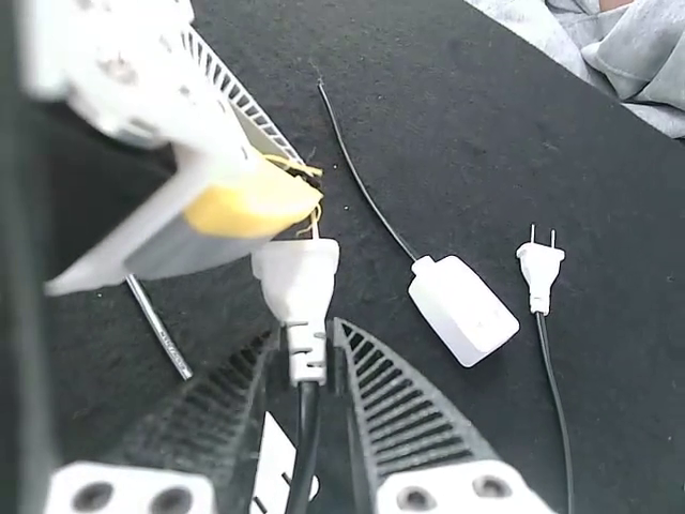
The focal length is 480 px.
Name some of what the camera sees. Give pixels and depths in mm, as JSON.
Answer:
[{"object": "white two-prong plug", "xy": [297, 276], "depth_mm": 126}]

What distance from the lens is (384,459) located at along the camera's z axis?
82mm

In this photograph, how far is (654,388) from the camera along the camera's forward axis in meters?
0.257

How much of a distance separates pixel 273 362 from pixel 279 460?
0.092 metres

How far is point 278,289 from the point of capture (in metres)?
0.127

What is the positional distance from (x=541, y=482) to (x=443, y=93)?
240 millimetres

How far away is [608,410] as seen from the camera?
0.243 m

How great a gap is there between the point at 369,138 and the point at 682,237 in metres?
0.220

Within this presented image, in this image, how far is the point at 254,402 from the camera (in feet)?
0.316

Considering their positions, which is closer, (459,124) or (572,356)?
(572,356)

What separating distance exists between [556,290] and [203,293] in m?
0.190

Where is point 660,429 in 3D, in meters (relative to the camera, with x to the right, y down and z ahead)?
(0.164, 0.091, 0.246)

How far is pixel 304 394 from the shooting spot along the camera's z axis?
120 mm

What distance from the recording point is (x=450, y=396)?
224 millimetres

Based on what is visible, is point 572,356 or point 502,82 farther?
point 502,82

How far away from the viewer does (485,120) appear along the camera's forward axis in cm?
33.0

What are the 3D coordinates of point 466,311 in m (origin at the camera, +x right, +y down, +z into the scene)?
(0.060, 0.028, 0.227)

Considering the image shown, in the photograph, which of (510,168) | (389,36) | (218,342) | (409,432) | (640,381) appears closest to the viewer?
(409,432)
